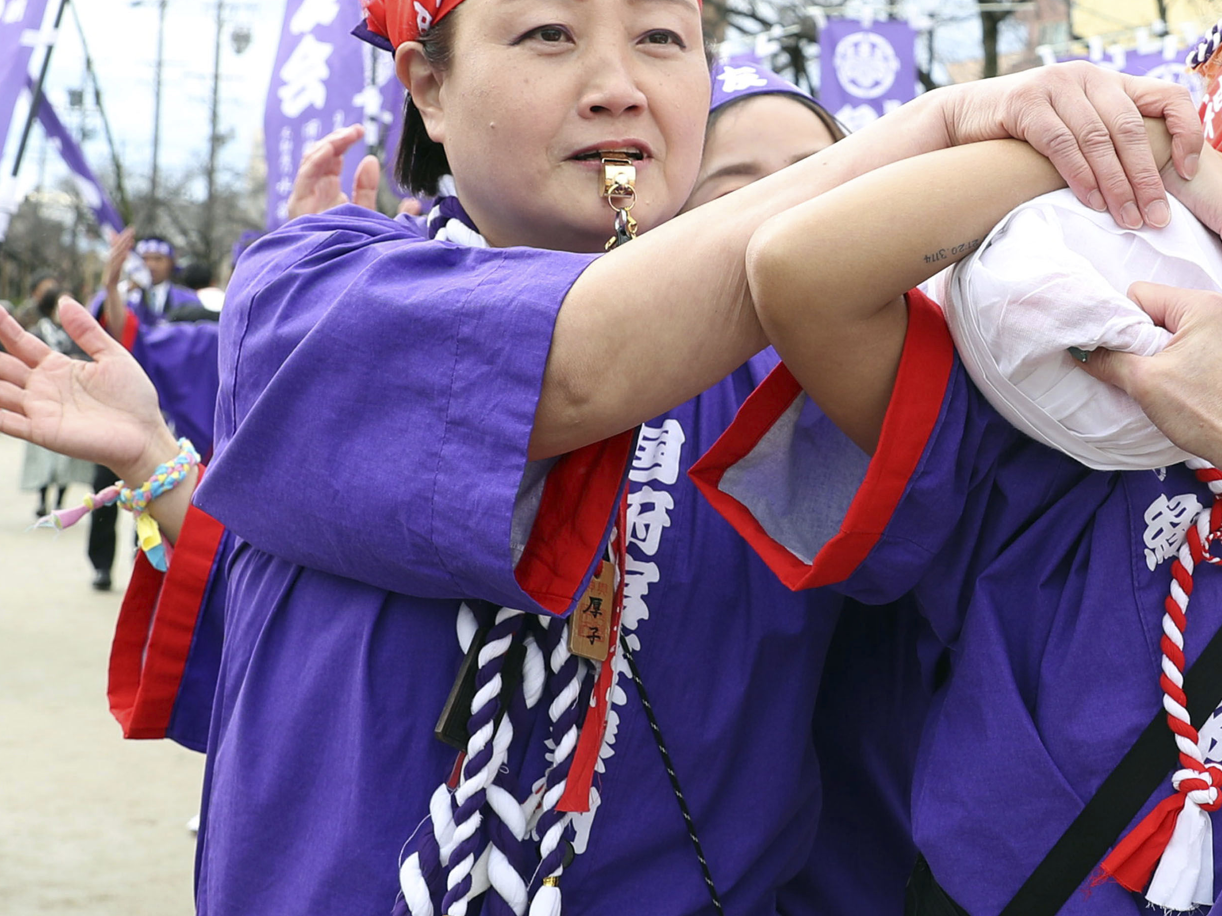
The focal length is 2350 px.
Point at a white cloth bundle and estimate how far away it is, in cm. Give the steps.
Pixel: (1064, 310)
Opposite edges: (1040, 441), (1104, 215)
Size in pixels = sqrt((1104 - 1040)**2 + (441 - 215)**2) = 235 px
True size ~ 12.1 cm
Depth = focal length * true size / size in pixels = 2350 * 12.1 / 235 = 121.0 cm
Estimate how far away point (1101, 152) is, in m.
1.212
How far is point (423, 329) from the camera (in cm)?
123.8
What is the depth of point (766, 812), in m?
1.375
